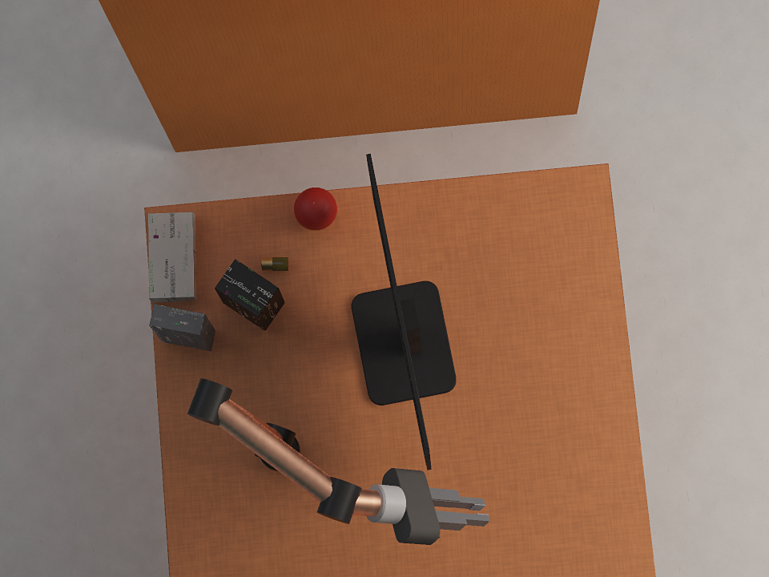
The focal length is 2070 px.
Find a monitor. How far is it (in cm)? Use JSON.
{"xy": [388, 342], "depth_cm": 394.5}
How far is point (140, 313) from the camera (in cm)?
468.9
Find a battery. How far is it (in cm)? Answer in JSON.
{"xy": [275, 264], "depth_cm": 396.6}
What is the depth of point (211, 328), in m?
3.905
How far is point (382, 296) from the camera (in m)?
3.963
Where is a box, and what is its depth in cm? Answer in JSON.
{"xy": [250, 295], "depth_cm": 383.2}
